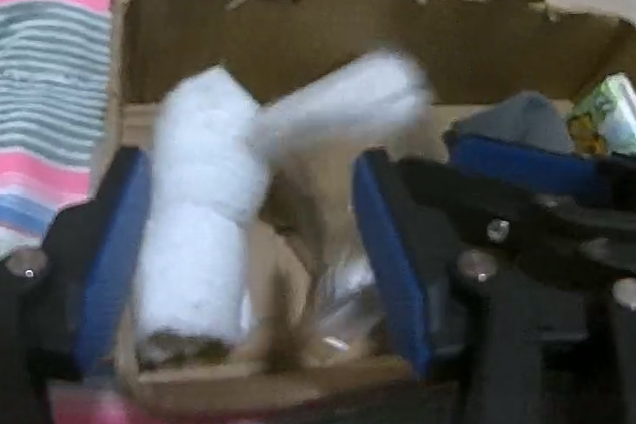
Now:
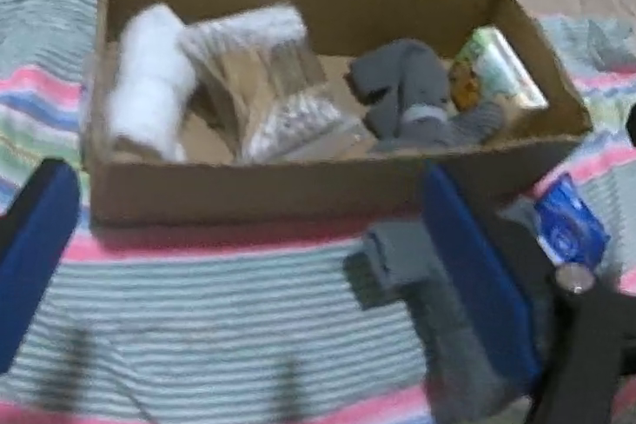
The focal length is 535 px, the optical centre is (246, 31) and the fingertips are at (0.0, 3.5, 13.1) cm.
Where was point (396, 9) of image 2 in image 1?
[514, 51]
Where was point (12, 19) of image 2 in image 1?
out of view
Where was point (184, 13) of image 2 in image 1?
[248, 82]
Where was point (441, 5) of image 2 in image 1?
[567, 46]
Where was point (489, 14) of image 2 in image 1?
[612, 54]
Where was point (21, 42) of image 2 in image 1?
[1, 101]
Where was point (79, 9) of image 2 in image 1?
[83, 51]
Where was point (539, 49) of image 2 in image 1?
out of view
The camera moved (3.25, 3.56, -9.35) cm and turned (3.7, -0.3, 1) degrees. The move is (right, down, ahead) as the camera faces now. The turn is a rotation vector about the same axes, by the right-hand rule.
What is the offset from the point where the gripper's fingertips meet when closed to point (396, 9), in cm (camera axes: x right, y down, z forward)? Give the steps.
Same point in image 1: (514, 51)
Lens distortion: too large to triangulate
Estimated depth ~ 32.1 cm
Right of the camera ~ 9.3 cm
Down from the camera ~ -1.3 cm
Offset = (right, down, depth) - fingertips = (9.3, -1.3, 32.1) - (0.0, 3.5, 13.1) = (9.3, -4.8, 19.0) cm
Would closing now pinch that exact spot? no
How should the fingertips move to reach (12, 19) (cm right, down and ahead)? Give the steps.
Same point in image 1: out of view, so can't triangulate
Estimated depth ~ 29.3 cm
Right of the camera ~ -13.7 cm
Down from the camera ~ -0.7 cm
Offset = (right, down, depth) - fingertips = (-13.7, -0.7, 29.3) - (0.0, 3.5, 13.1) = (-13.7, -4.2, 16.2) cm
Would closing now pinch that exact spot? no
